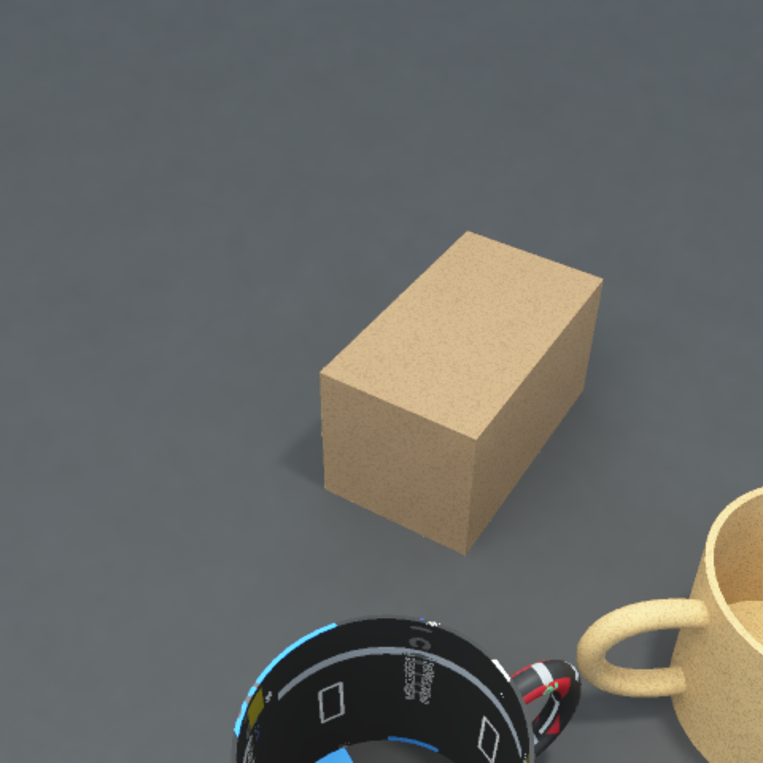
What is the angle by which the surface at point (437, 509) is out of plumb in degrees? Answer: 0
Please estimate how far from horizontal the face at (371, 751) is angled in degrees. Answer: 1
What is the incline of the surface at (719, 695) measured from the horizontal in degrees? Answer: 89
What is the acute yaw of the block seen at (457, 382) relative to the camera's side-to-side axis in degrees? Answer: 58
